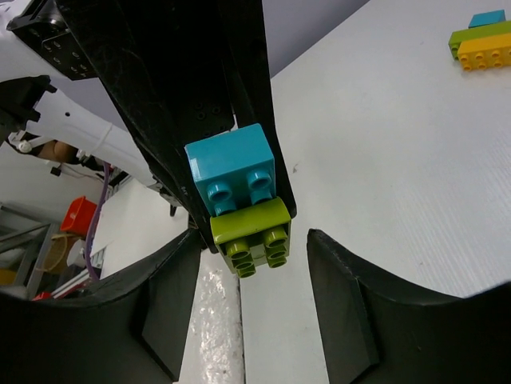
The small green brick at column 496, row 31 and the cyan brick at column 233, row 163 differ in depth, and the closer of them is the cyan brick.
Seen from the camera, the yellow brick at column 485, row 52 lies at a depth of 36.5 cm.
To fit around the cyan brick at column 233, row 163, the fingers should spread 3.1 cm.
